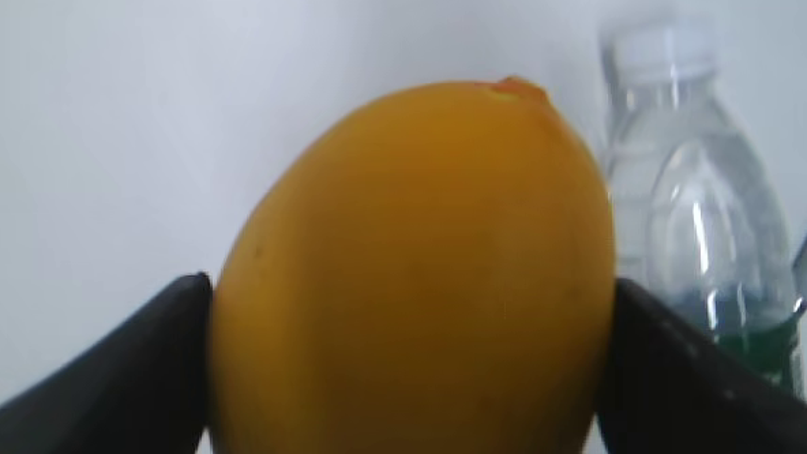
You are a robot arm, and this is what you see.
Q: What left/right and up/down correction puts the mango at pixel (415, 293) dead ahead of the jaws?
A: 0.2 centimeters right; 2.4 centimeters up
